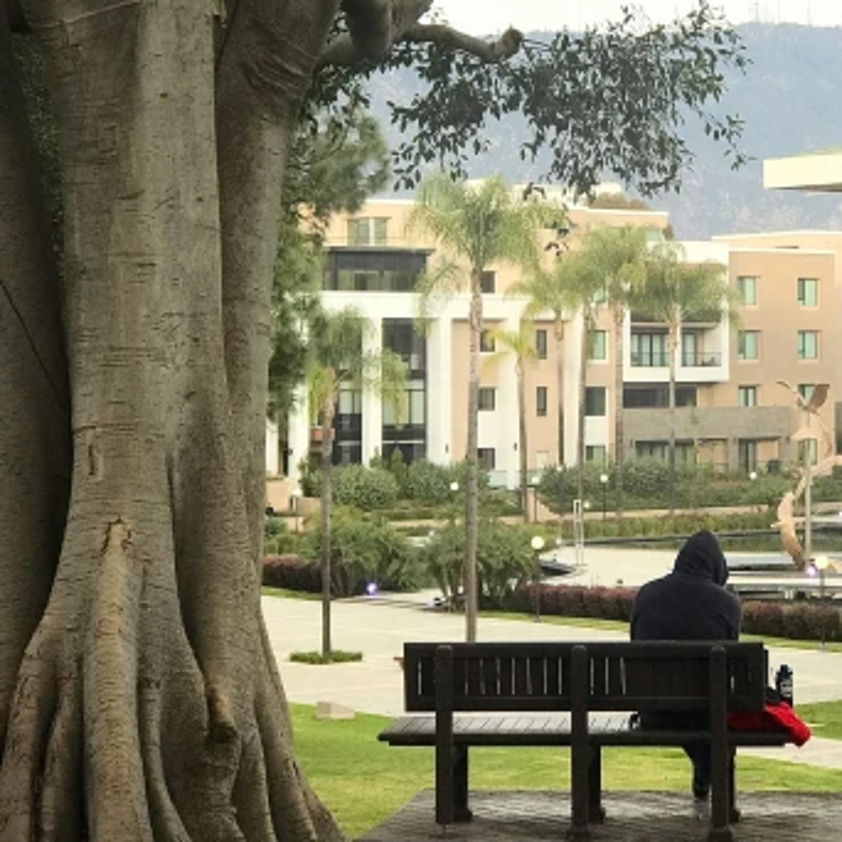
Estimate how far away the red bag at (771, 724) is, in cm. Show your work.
Opposite edges: (730, 715), (811, 734)
Actual size ≈ 29.7 cm
Apparent size = √((811 - 730)² + (734 - 715)²) = 83 px
Focal length ≈ 2300 px
Distance from the camera = focal length × actual size / apparent size = 2300 × 29.7 / 83 = 823.0 cm
